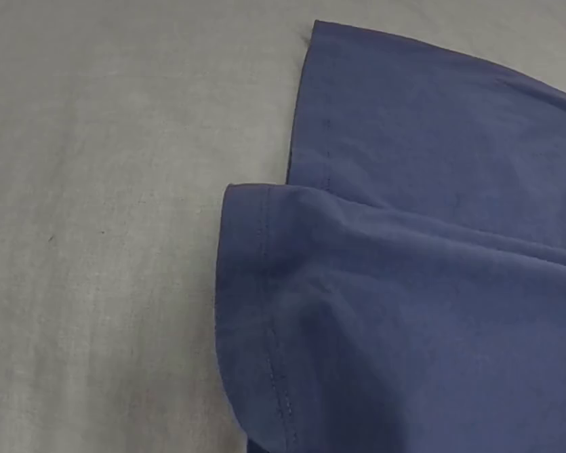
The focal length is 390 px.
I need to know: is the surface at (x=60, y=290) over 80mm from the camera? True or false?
True
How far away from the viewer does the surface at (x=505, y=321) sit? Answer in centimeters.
About 16.4cm
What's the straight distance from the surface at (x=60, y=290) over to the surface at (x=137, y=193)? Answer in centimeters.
About 6.1cm
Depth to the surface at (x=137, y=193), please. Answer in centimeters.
About 18.9cm
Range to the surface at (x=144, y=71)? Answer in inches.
About 10.0in
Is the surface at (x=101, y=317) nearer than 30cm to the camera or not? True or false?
True
